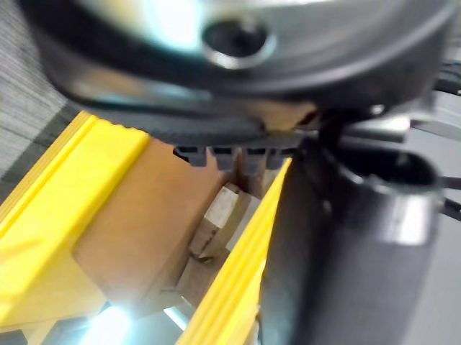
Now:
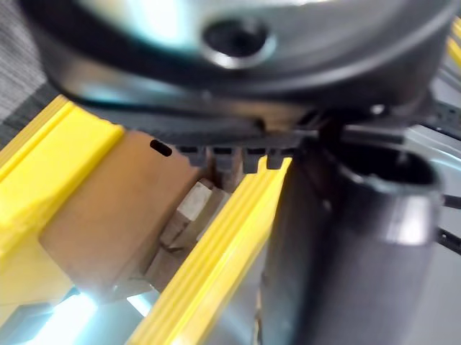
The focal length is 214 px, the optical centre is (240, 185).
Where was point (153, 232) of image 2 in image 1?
[181, 242]
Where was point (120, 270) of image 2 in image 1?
[151, 283]
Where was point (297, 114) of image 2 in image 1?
on the gripper
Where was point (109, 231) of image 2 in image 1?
[138, 242]
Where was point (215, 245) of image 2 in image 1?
[252, 255]
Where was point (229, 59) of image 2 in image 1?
moved
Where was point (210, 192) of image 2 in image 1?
[237, 196]
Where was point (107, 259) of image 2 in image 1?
[138, 271]
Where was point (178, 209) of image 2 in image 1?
[206, 216]
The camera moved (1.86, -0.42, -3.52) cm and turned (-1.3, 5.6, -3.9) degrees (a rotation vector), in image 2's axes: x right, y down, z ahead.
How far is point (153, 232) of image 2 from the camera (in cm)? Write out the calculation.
In image 1: (181, 242)
Lens distortion: small
Without the rotation = (181, 242) rotated by (1.3, -5.6, 3.9) degrees = (154, 234)
Shift in y = 234 - 232 = 2 px, too small to triangulate
Depth by eye ≈ 53.2 cm
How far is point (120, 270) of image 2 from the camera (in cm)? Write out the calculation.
In image 1: (151, 283)
Lens distortion: small
Without the rotation = (151, 283) rotated by (1.3, -5.6, 3.9) degrees = (120, 275)
Shift in y = 275 - 270 = 5 px, too small to triangulate
Depth by eye ≈ 51.6 cm
